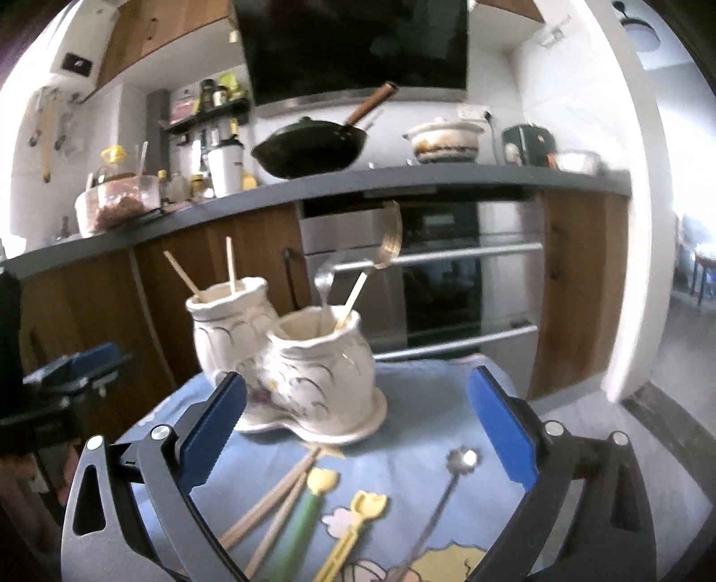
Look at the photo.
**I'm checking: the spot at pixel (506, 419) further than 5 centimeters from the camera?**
yes

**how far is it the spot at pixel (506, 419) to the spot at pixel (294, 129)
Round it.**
77 centimeters

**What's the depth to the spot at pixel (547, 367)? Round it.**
69 centimeters

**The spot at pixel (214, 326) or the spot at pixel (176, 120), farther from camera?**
the spot at pixel (176, 120)

